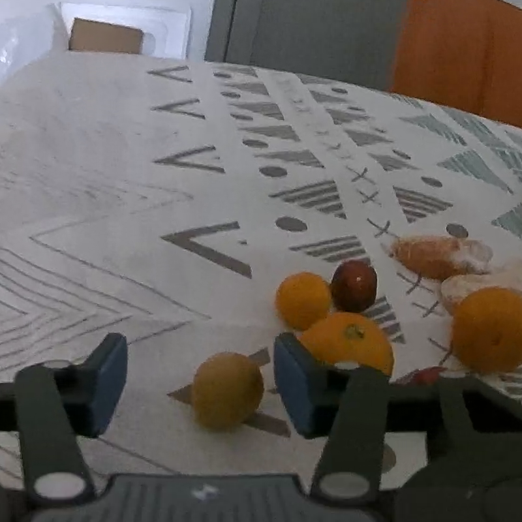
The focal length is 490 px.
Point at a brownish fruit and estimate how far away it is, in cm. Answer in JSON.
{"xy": [228, 383], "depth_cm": 16.2}
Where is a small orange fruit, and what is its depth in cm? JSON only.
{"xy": [496, 327], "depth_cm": 19.3}
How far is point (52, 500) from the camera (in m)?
0.056
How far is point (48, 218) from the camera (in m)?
0.245
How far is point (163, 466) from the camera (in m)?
0.151
